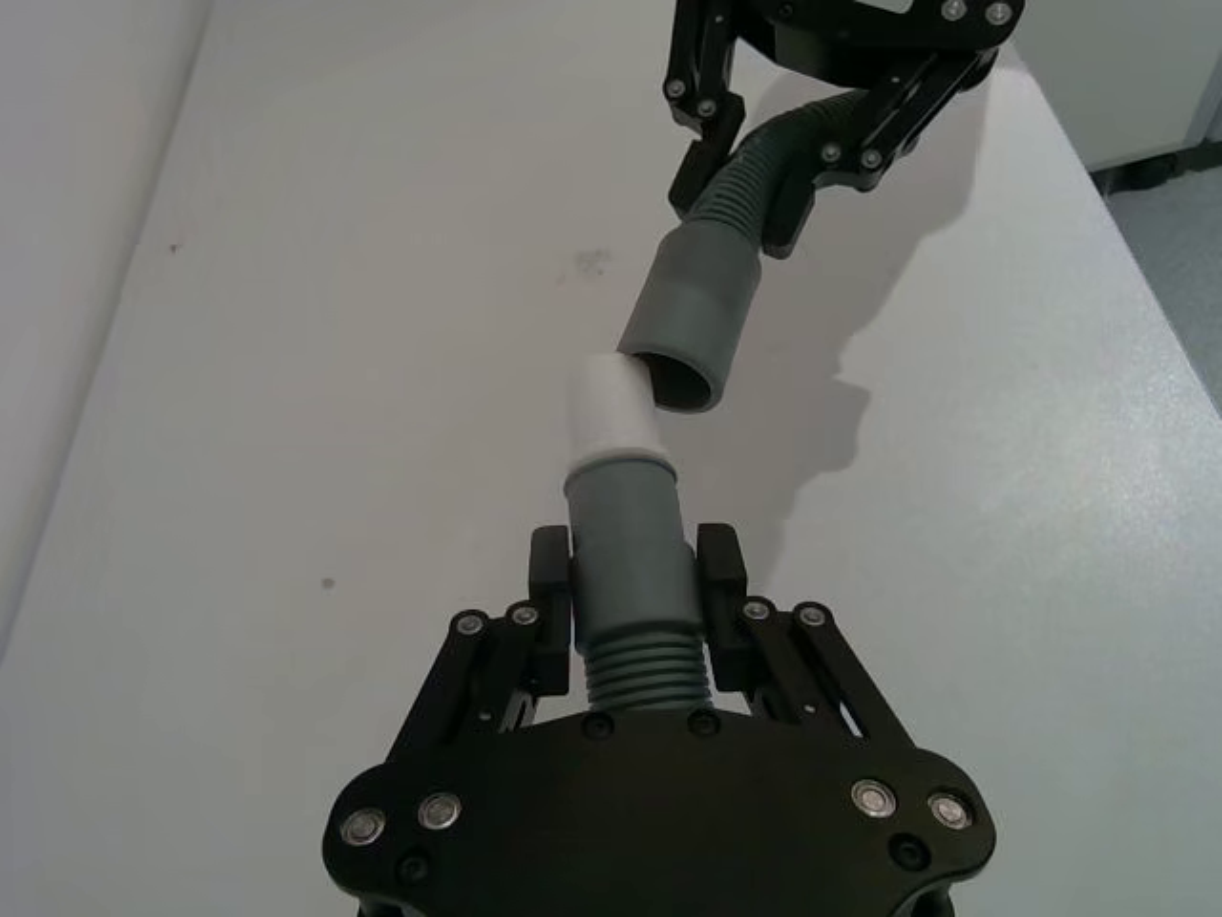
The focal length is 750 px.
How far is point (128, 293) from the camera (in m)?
0.35
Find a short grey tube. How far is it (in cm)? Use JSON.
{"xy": [684, 325], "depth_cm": 16.5}
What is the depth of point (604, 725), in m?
0.11
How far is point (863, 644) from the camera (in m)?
0.20
